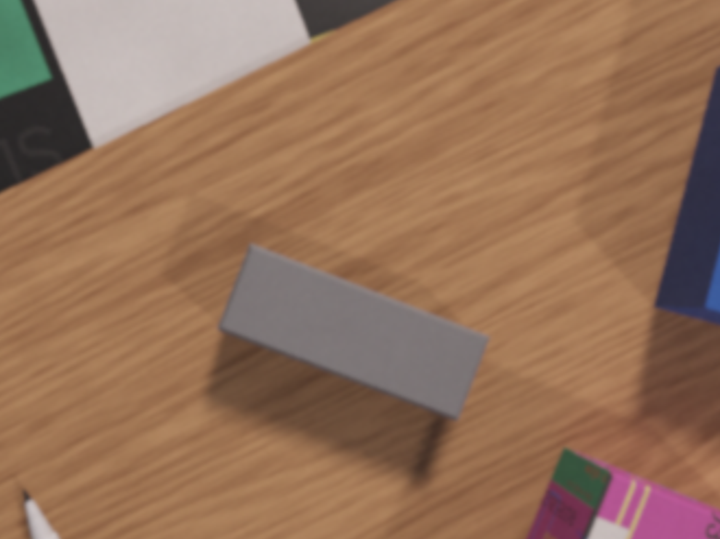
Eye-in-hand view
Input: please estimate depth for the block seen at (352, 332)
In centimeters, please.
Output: 20.4 cm.
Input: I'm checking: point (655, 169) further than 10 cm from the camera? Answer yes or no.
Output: Yes.
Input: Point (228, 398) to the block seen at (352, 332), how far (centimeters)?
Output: 4.4 cm.
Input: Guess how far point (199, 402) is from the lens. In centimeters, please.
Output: 21.9 cm.
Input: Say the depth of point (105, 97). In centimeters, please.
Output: 22.4 cm.
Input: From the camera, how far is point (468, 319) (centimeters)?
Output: 22.7 cm.
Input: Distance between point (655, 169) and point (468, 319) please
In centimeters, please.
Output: 7.1 cm.
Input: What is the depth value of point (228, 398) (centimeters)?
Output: 22.0 cm.
